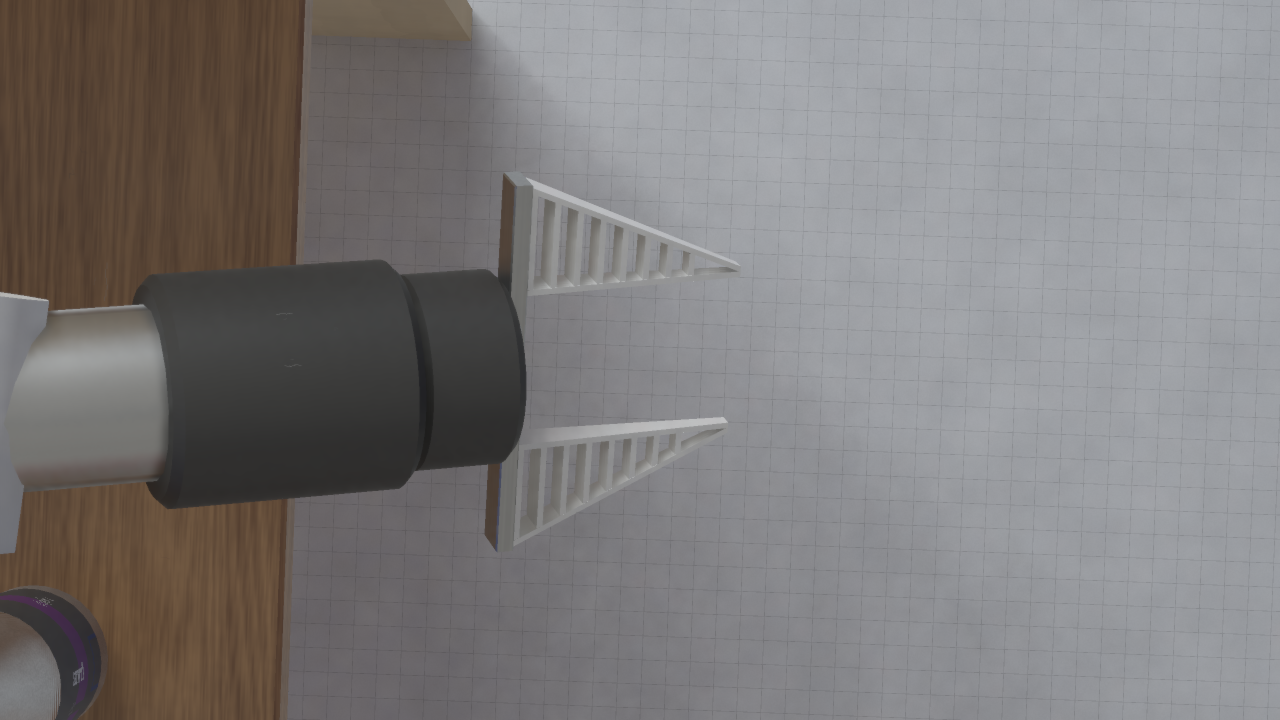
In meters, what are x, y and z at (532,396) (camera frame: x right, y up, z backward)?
(-0.068, -0.023, -2.075)

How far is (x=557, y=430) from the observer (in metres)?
1.05

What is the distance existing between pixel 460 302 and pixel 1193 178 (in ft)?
3.74

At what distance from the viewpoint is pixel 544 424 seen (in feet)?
6.81

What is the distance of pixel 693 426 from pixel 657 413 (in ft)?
3.31

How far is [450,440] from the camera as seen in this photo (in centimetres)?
100.7

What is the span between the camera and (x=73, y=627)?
1148mm

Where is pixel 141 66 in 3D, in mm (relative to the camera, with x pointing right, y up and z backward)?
(-179, 106, -1187)

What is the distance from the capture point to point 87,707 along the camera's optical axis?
1.18m

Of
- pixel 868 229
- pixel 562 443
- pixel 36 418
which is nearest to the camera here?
pixel 36 418

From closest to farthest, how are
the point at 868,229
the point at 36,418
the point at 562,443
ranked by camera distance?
1. the point at 36,418
2. the point at 562,443
3. the point at 868,229

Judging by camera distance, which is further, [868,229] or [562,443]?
[868,229]

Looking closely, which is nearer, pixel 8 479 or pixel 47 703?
pixel 8 479

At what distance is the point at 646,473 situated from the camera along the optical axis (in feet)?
3.49

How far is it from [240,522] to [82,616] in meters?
0.07

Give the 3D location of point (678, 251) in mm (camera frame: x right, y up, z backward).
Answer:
(24, 68, -2073)

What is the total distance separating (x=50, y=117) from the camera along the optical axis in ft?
3.90

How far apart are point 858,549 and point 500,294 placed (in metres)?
1.09

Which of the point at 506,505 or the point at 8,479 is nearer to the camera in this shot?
the point at 8,479

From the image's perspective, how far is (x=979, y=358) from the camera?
2.07 meters

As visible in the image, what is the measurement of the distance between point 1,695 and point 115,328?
5.78 inches

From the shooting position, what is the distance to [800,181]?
207.2 cm

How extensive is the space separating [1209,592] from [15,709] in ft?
3.80
